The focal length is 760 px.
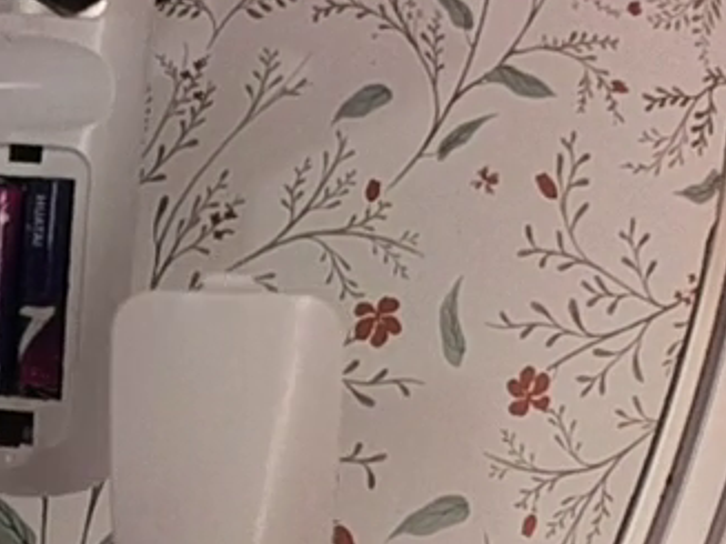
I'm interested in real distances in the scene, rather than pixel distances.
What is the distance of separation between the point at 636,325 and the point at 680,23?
144mm

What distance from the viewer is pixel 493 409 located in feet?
0.895

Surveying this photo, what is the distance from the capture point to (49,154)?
14.0 centimetres

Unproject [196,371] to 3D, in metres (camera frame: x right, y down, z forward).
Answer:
(-0.018, 0.011, 0.082)

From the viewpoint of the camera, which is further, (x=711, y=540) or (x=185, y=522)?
(x=711, y=540)

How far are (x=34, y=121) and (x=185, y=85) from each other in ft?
0.469

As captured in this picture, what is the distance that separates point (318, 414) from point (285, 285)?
186 millimetres

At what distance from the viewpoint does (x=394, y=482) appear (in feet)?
0.859

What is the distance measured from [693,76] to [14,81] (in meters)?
0.291

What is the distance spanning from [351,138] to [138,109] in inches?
5.46

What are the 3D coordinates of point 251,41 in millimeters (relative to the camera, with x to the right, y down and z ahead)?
(-41, -90, 284)

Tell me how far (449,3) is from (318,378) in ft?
0.834

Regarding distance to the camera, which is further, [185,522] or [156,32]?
[156,32]

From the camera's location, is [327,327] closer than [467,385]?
Yes

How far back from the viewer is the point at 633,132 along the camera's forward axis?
0.306m

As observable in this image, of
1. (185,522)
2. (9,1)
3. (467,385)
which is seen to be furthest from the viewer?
(467,385)

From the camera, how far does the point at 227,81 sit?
279mm

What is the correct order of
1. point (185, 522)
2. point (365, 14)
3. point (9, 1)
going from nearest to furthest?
point (185, 522)
point (9, 1)
point (365, 14)

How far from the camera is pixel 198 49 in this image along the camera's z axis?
11.00 inches

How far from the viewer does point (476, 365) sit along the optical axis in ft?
0.901

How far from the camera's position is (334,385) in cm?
8.5

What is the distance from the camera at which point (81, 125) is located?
0.465 feet

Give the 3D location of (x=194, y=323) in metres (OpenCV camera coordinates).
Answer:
(-0.019, 0.006, 0.082)
